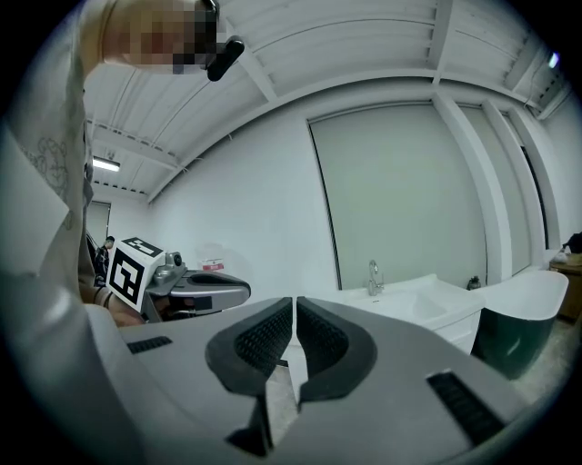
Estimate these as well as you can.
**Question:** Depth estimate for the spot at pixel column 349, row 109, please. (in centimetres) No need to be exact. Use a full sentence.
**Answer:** The range from the camera to the spot at pixel column 349, row 109 is 111 cm.

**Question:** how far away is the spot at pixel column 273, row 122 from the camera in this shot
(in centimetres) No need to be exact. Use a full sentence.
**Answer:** The camera is separated from the spot at pixel column 273, row 122 by 127 cm.

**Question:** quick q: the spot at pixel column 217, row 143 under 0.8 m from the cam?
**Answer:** No

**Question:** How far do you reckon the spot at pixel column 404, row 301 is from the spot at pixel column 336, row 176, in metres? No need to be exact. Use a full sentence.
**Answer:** The distance from the spot at pixel column 404, row 301 to the spot at pixel column 336, row 176 is 1.11 m.

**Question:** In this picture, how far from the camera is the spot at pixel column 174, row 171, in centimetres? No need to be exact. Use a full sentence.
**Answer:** The range from the camera to the spot at pixel column 174, row 171 is 174 cm.

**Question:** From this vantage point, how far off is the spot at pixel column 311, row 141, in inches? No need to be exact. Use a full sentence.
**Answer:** Measured from the camera, the spot at pixel column 311, row 141 is 46 in away.

